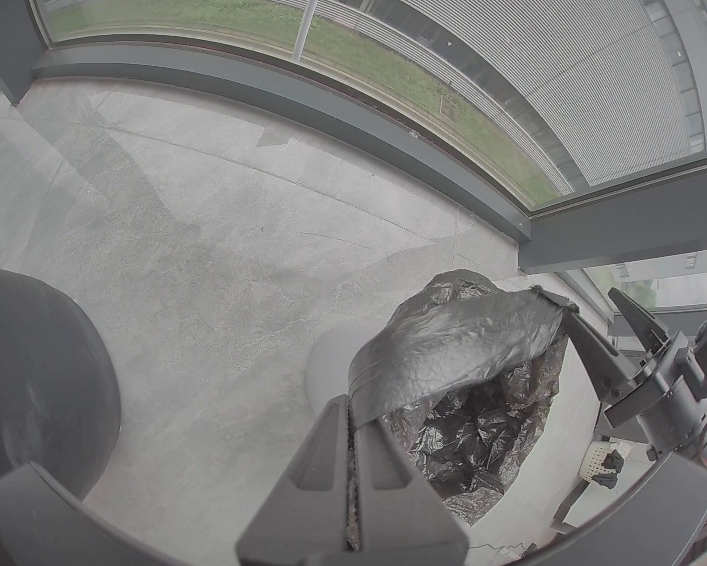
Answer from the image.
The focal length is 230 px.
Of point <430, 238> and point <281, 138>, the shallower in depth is point <281, 138>.
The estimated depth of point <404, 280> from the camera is 42.2 cm.
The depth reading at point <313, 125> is 36.7 cm.
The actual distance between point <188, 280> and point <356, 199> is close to 30.1 cm.
